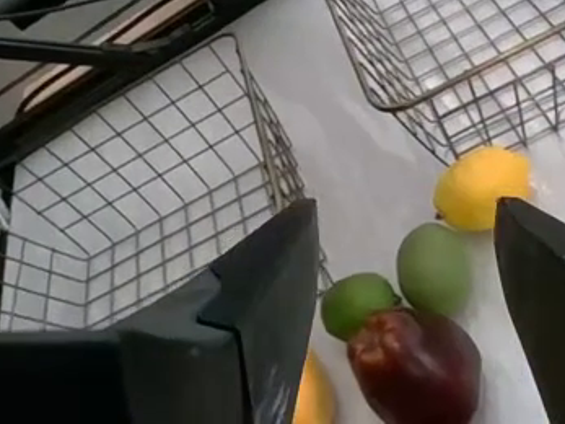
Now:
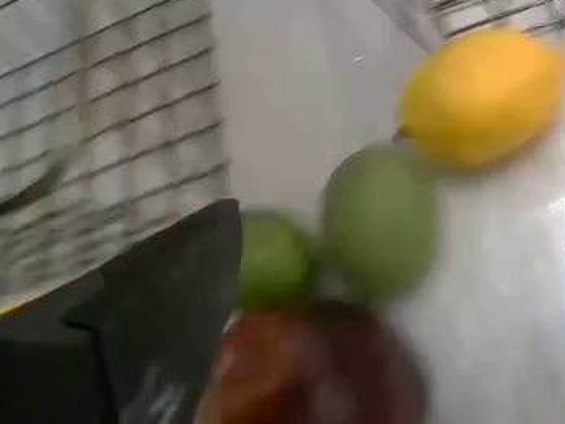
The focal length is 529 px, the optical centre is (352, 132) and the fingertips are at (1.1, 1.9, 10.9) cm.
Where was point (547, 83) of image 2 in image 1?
[519, 173]
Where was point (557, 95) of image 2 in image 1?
[528, 182]
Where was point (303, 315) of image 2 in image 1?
[401, 313]
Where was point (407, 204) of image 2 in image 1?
[449, 254]
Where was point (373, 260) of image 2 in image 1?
[433, 288]
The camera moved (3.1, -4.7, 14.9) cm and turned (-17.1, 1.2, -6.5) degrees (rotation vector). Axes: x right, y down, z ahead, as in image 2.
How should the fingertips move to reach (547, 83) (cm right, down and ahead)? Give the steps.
Same point in image 1: (519, 173)
Lens distortion: small
With the camera's turn undone = (519, 173) rotated by (17.1, -1.2, 6.5) degrees = (513, 32)
Parallax in y = 32 - 83 = -51 px
Pixels from centre = 32 - 132 = -100 px
Depth = (focal length × move down - pixels from centre × move ahead) / parallax = (529 × (-4.7) - (-100) × 14.9) / (-51) = (-2486.3 - (-1490)) / (-51) = -996.3 / (-51) = 19.5 cm
Right of the camera = (x - centre x) × depth / focal length = (547 - 352) × 19.5 / 529 = 7.2 cm
Down from the camera = (y - centre y) × depth / focal length = (83 - 132) × 19.5 / 529 = -1.8 cm
Offset = (right, down, depth) - fingertips = (7.2, -1.8, 19.5) - (1.1, 1.9, 10.9) = (6.1, -3.7, 8.6) cm
Would closing now pinch that exact spot? no
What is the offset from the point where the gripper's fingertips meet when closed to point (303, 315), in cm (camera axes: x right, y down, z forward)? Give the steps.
Same point in image 1: (401, 313)
Lens distortion: small
With the camera's turn undone = (401, 313) rotated by (17.1, -1.2, 6.5) degrees = (376, 152)
Parallax in y = 152 - 315 = -163 px
Pixels from centre = 152 - 132 = 20 px
Depth = (focal length × move down - pixels from centre × move ahead) / parallax = (529 × (-4.7) - 20 × 14.9) / (-163) = (-2486.3 - 298) / (-163) = -2784.3 / (-163) = 17.1 cm
Right of the camera = (x - centre x) × depth / focal length = (303 - 352) × 17.1 / 529 = -1.6 cm
Down from the camera = (y - centre y) × depth / focal length = (315 - 132) × 17.1 / 529 = 5.9 cm
Offset = (right, down, depth) - fingertips = (-1.6, 5.9, 17.1) - (1.1, 1.9, 10.9) = (-2.7, 4.0, 6.2) cm
Would closing now pinch that exact spot? no
